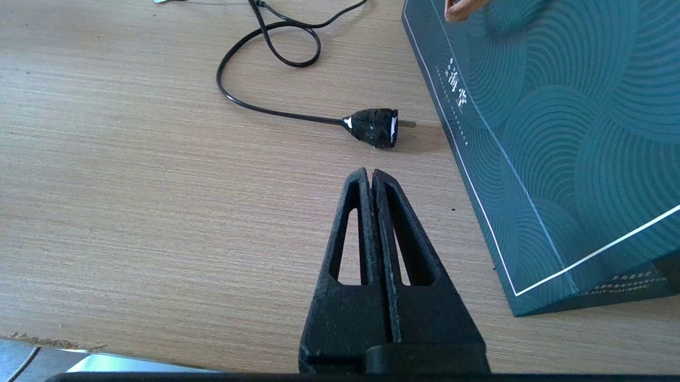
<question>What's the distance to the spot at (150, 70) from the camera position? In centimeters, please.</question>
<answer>31.8 centimeters</answer>
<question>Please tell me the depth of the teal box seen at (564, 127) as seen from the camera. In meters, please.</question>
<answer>0.165 meters</answer>
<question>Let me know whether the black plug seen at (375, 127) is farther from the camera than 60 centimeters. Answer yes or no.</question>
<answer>no</answer>
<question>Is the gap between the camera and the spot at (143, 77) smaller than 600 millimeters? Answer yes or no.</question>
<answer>yes</answer>
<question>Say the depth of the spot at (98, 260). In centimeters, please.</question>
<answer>22.8 centimeters</answer>
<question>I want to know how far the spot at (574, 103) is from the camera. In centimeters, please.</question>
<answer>15.8 centimeters</answer>
